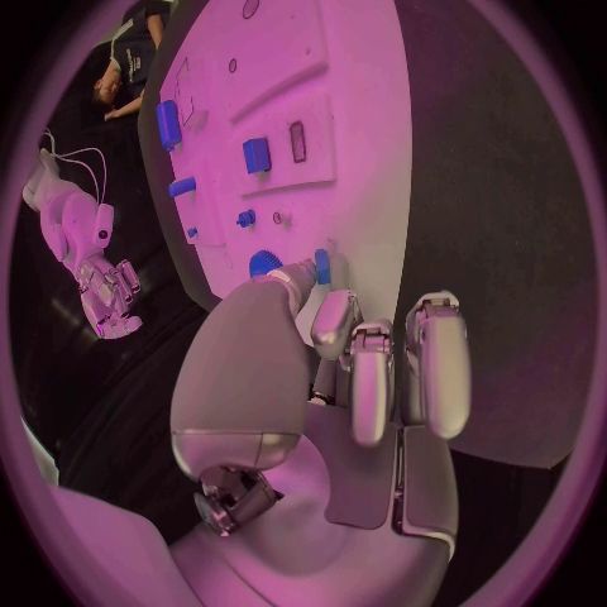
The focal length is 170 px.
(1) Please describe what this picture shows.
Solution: A metallic robotic hand reaches toward a pale table holding boards and several blue parts, while a second robotic hand and a person are visible in the background under a pink tint.
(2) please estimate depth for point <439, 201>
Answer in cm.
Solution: 8.1
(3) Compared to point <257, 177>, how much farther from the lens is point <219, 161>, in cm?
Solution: 2.3
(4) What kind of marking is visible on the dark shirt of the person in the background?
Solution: The dark shirt bears small, light-coloured lettering.
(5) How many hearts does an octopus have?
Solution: An octopus has three hearts.
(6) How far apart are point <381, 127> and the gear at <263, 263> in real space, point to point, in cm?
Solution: 15.4
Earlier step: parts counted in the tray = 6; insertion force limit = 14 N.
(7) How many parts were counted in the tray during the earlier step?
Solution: Six parts were counted in the tray.
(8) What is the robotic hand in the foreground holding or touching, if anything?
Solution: The hand appears to have a small blue object at the tip of its thumb.
